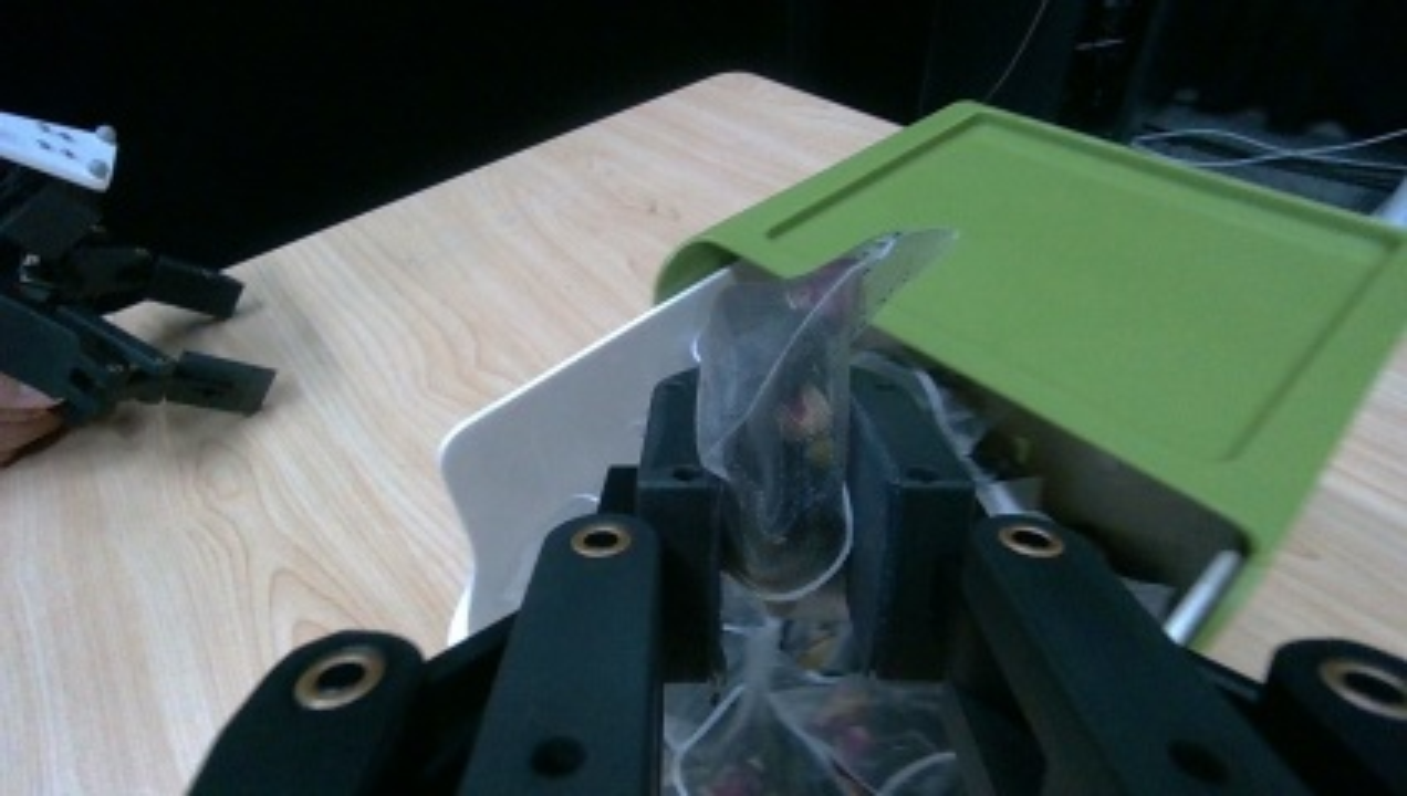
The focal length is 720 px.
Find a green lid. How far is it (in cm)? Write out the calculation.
Pixel: (1126, 283)
Endpoints: (828, 173), (1356, 407)
Size in pixels = sqrt((1356 - 828)^2 + (407 - 173)^2) = 578 px
Actual size ≈ 13.5 cm
Depth = focal length * actual size / size in pixels = 720 * 13.5 / 578 = 16.8 cm
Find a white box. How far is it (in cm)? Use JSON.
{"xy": [549, 436], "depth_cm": 18.7}
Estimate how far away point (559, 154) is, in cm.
52.9
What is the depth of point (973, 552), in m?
0.07
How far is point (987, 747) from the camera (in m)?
0.07
